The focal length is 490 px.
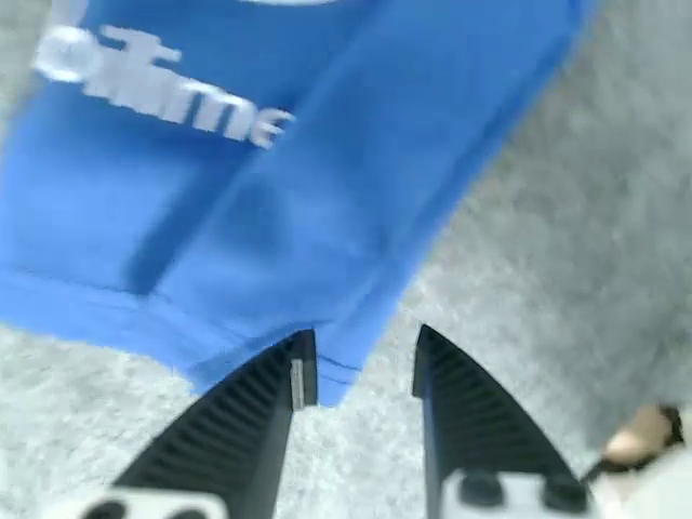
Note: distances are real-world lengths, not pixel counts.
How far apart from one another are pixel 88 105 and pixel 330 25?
0.235 ft

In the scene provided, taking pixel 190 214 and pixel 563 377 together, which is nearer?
pixel 190 214

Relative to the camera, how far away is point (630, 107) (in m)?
0.157

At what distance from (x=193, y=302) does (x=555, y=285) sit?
13.3 centimetres

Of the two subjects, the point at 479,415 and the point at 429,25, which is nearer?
the point at 479,415

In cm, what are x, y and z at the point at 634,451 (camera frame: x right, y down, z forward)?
(14.5, 9.5, 24.4)

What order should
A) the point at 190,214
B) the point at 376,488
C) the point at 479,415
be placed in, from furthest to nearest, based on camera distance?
the point at 376,488 → the point at 190,214 → the point at 479,415

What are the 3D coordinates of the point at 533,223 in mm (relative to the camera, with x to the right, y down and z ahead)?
(67, -13, 173)

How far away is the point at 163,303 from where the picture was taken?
162 millimetres

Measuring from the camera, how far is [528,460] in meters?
0.083

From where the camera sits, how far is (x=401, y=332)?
188mm

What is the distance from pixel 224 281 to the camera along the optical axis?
6.32 inches

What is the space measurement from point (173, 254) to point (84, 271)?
2.9cm

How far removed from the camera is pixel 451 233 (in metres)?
0.172

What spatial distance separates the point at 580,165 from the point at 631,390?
0.111m

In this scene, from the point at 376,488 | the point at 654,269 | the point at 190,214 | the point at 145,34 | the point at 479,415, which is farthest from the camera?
the point at 376,488

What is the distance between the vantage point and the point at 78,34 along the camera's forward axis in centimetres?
13.1

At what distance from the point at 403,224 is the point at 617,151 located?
7.6cm

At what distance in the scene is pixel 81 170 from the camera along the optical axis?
0.144 meters

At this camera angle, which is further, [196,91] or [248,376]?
[196,91]

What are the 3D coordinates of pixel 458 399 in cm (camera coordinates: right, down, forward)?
(2.4, 2.9, 10.1)

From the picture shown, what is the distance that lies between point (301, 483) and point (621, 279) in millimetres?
158

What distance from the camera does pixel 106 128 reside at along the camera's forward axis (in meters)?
0.140
